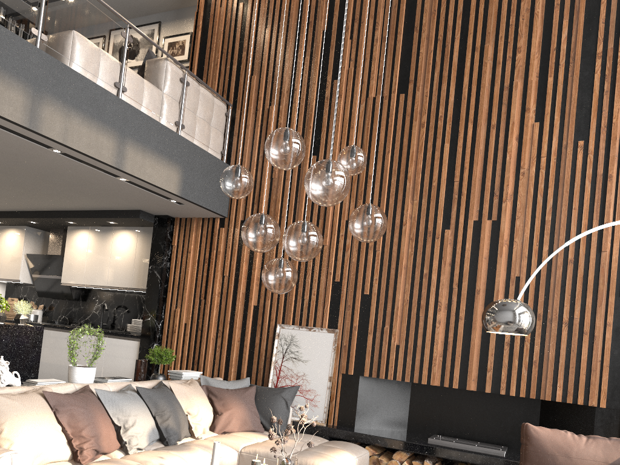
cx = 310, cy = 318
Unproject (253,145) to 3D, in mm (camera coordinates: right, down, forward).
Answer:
(-649, -2013, 6138)

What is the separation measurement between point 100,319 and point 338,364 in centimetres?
378

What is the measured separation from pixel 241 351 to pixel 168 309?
1168 millimetres

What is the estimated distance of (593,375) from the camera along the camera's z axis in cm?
454

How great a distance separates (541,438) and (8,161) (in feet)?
16.5

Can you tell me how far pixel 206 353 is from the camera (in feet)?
20.5

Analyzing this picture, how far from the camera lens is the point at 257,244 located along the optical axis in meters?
3.16

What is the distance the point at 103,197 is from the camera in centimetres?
584

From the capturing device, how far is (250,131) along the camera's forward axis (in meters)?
6.21

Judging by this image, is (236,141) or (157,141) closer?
(157,141)

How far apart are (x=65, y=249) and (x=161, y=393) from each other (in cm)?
411

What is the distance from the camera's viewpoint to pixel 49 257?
24.9 feet

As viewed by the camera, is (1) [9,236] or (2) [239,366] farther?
(1) [9,236]

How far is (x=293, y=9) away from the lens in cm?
606

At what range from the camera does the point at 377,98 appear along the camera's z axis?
5.55 metres

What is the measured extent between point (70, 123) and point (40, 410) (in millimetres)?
2301

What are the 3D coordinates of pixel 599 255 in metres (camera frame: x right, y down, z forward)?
(2.51, -0.55, 4.61)

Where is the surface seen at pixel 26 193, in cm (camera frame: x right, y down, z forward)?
(-325, -143, 606)

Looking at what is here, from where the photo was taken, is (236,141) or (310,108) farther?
(236,141)

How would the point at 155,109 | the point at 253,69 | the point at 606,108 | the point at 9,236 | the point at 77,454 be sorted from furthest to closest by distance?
the point at 9,236, the point at 253,69, the point at 155,109, the point at 606,108, the point at 77,454

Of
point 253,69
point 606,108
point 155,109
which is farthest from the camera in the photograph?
point 253,69

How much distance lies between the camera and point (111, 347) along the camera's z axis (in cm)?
669

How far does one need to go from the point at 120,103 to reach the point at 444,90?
122 inches
